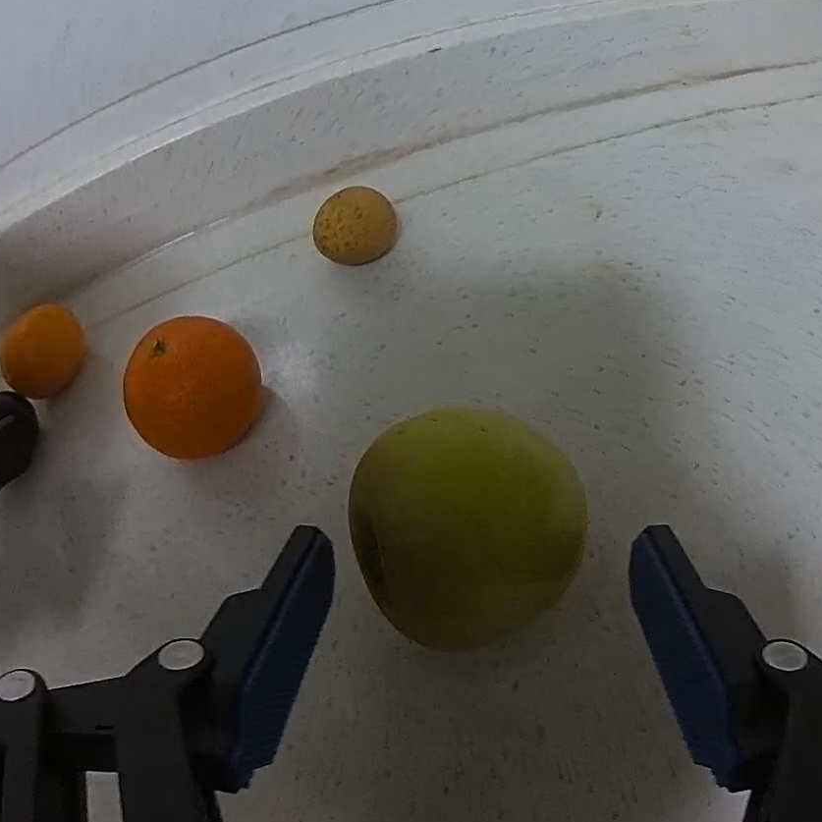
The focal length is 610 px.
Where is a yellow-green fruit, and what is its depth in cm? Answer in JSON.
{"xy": [464, 506], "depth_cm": 10.1}
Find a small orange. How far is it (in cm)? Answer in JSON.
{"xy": [191, 377], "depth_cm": 14.4}
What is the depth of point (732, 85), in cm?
25.5
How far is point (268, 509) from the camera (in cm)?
15.3
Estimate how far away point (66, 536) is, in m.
0.151
